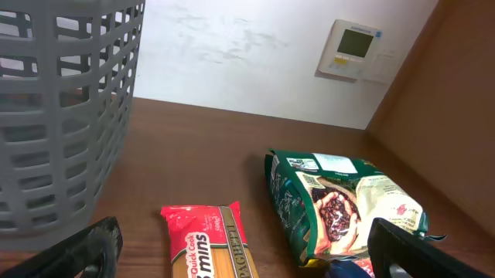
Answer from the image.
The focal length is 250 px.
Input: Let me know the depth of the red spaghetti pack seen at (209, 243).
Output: around 24.6 cm
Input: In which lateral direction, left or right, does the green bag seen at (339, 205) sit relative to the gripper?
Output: right
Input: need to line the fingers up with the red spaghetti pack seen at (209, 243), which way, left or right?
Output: left
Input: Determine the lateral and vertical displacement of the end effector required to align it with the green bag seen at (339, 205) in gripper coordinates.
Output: right 11.1 cm, down 12.4 cm
